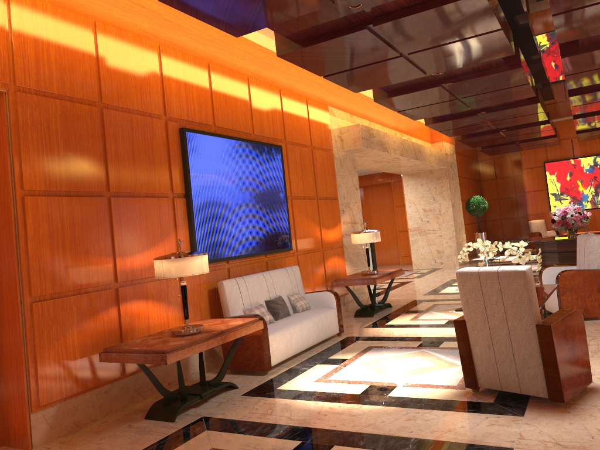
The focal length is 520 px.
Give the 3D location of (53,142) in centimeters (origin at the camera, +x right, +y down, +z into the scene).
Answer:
(-197, -49, 415)

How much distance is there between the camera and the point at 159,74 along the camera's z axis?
5.34 meters

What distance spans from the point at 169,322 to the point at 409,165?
901 centimetres

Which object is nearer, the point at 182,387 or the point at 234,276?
the point at 182,387

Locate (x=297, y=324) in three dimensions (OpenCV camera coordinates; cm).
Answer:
(-2, 132, 570)

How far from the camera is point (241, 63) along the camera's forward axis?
22.0ft

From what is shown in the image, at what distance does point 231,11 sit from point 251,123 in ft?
7.71

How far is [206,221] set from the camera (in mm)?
5598

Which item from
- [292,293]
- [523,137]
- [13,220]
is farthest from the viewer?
[523,137]

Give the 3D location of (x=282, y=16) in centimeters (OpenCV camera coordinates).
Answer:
(-15, -167, 462)

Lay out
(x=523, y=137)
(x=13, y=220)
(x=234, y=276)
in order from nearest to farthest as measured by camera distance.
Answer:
(x=13, y=220)
(x=234, y=276)
(x=523, y=137)

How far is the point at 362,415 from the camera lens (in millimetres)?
3732

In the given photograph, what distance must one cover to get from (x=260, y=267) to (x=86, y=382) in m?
2.70

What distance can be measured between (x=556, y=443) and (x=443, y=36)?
4.09 m

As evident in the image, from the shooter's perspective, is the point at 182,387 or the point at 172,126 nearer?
the point at 182,387

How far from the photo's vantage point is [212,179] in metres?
5.78

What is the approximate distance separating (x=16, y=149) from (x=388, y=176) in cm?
1373

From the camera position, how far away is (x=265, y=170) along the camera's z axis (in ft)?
22.1

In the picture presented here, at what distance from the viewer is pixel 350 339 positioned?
6.33 metres

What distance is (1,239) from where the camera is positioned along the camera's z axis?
390 centimetres

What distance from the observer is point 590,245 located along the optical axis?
613cm

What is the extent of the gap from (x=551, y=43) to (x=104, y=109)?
25.5 ft
